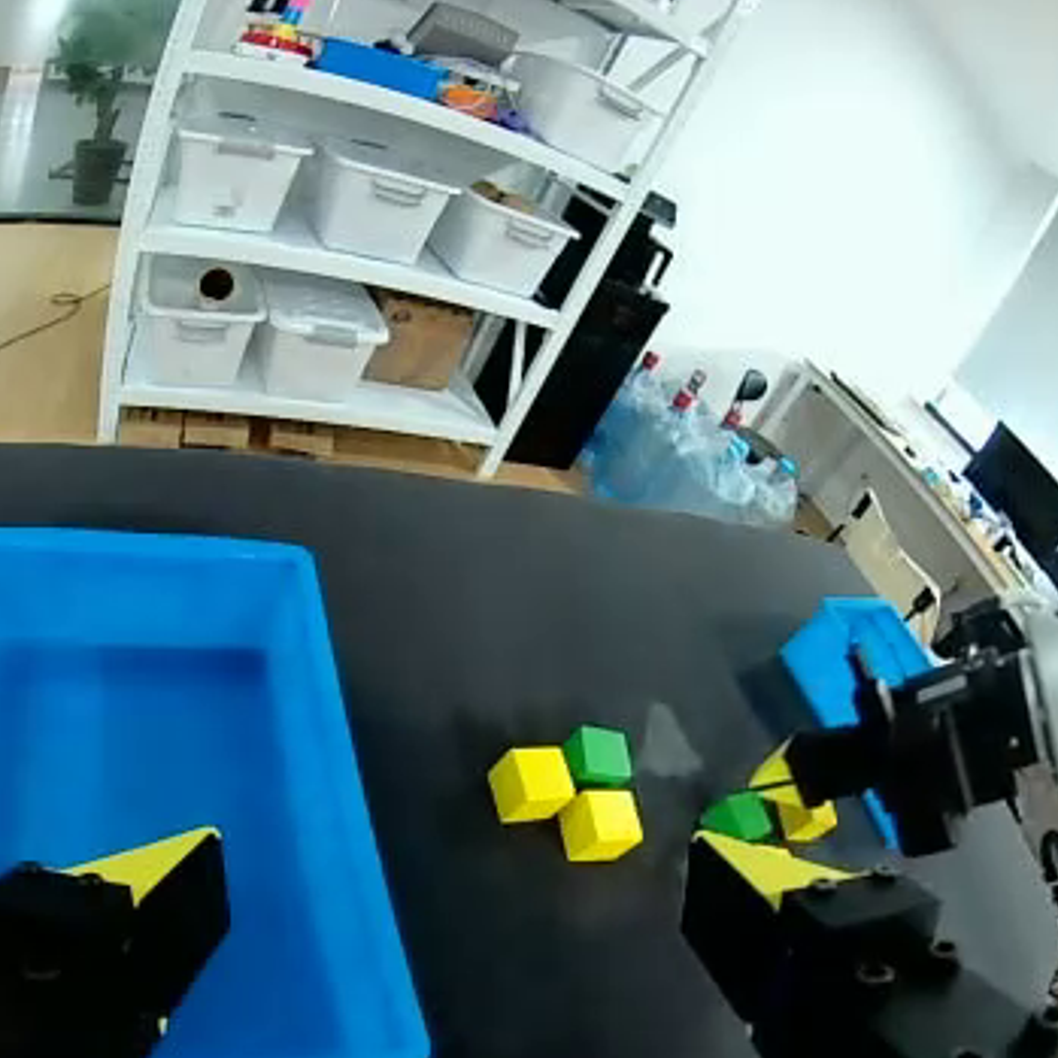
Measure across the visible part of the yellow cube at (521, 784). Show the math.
Actual size ≈ 3.9 cm
Endpoints: (493, 789), (568, 778)
Apparent size = √((568 − 493)² + (789 − 778)²) = 76 px
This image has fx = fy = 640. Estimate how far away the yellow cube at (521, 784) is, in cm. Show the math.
Depth = focal length × actual size ÷ apparent size = 640 × 3.9 ÷ 76 = 32.8 cm
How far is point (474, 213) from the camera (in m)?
1.257
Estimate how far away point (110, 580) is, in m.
0.261
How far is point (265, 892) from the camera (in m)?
0.249
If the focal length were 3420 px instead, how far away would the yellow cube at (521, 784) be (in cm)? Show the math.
Depth = focal length × actual size ÷ apparent size = 3420 × 3.9 ÷ 76 = 175.5 cm
